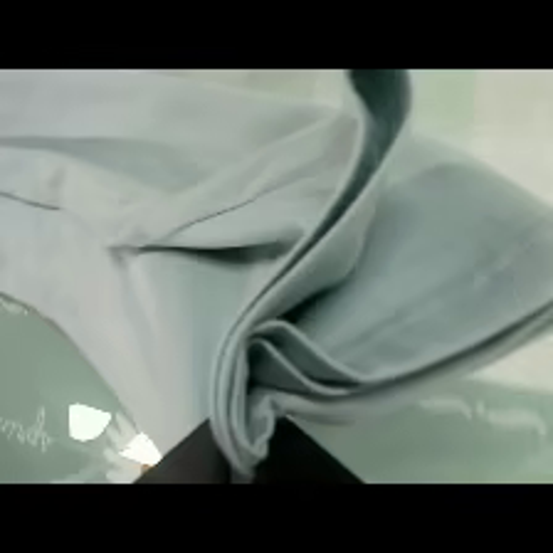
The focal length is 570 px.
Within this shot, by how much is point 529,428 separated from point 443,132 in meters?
0.148

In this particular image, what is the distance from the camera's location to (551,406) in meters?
0.268

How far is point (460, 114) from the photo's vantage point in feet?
0.836

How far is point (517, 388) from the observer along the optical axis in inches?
10.83

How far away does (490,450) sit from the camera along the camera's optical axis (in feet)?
0.955

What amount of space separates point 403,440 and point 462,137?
6.38 inches

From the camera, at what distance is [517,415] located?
278 mm

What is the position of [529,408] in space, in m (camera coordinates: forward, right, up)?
(0.274, 0.140, -0.049)

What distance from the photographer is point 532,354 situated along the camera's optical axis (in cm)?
26.6

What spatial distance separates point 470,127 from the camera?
25.4 centimetres

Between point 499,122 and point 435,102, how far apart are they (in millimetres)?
30

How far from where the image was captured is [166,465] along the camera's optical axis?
14.0cm

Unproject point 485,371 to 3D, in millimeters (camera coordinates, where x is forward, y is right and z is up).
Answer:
(280, 121, -32)

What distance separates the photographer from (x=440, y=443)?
30.4cm

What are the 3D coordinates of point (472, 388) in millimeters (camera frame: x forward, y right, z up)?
(286, 118, -41)

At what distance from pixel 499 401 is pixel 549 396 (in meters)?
0.022
